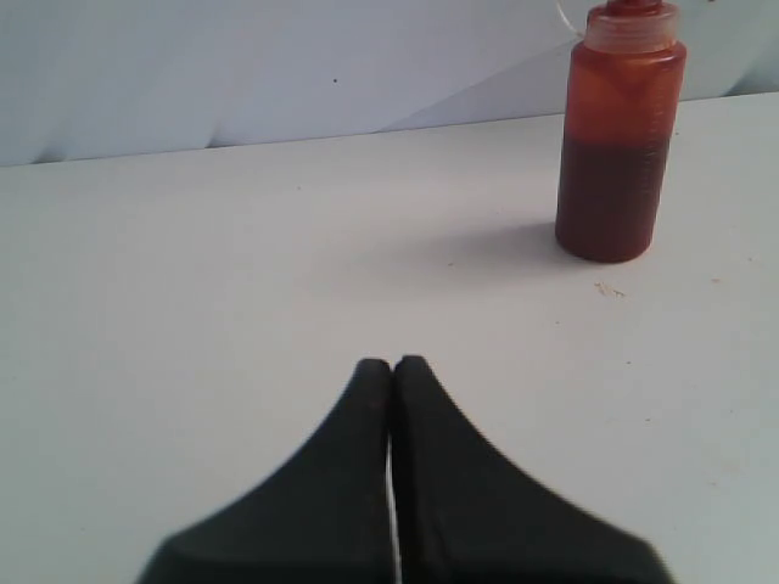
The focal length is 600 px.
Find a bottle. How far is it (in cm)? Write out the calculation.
Position in the image: (618, 138)
Endpoints: (565, 120), (670, 138)
Size in the image = sqrt((670 - 565)**2 + (138 - 120)**2) = 107 px
True size ~ 6.6 cm
Depth = focal length * true size / size in the image = 600 * 6.6 / 107 = 37.0 cm
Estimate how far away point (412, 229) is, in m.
0.492
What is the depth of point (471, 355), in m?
0.365
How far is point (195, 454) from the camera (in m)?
0.323
